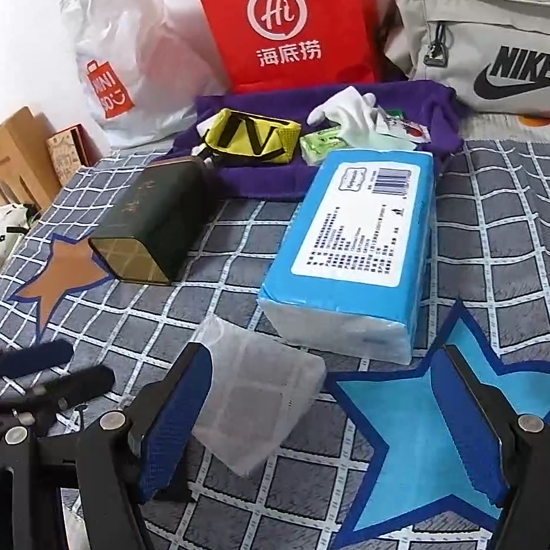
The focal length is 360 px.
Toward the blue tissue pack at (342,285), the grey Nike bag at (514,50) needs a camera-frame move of 0.224 meters to the left, 0.268 meters down and 0.144 meters back.
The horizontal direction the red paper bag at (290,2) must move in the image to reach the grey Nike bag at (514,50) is right.
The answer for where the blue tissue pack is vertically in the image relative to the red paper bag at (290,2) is down.
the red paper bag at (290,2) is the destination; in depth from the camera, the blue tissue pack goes farther
